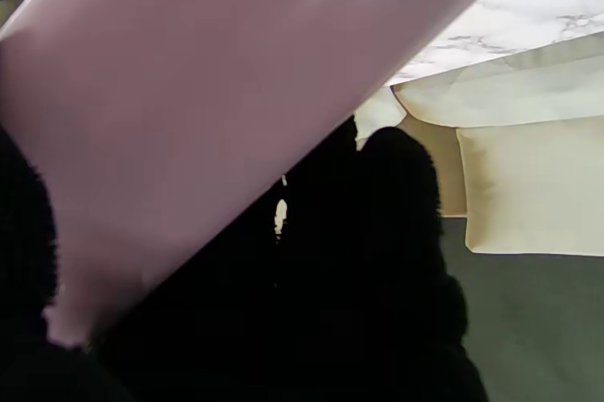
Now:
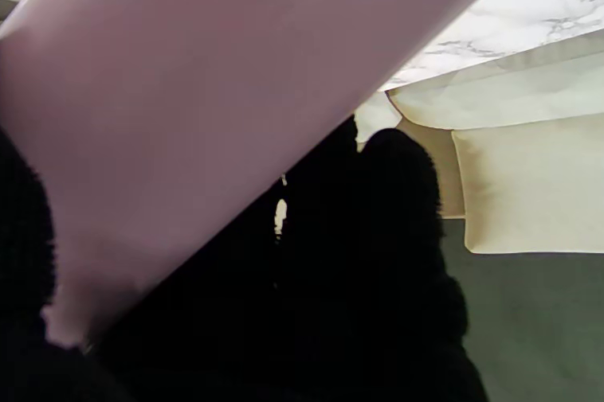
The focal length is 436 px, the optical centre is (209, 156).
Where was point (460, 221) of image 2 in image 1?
[462, 220]
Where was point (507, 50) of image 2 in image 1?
[518, 47]
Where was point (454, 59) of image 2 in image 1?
[463, 54]
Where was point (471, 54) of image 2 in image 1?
[481, 50]
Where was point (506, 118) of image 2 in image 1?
[512, 117]
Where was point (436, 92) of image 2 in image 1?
[442, 89]
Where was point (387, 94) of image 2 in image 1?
[392, 89]
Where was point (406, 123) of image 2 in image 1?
[410, 120]
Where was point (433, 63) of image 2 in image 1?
[441, 58]
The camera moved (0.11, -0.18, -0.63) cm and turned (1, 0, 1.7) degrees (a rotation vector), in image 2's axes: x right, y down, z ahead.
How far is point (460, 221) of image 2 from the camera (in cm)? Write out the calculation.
Same point in image 1: (462, 220)
Lens distortion: small
With the camera's turn undone = (462, 220) rotated by (-1, 0, -1.7) degrees = (465, 220)
Shift in x = 465 - 460 = 5 px, too small to triangulate
Estimated depth ≈ 51.6 cm
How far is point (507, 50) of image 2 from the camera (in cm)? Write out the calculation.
Same point in image 1: (518, 47)
Lens distortion: small
With the camera's turn undone = (518, 47) rotated by (-1, 0, -1.7) degrees = (513, 46)
Shift in x = 513 - 507 = 6 px, too small to triangulate
Estimated depth ≈ 35.7 cm
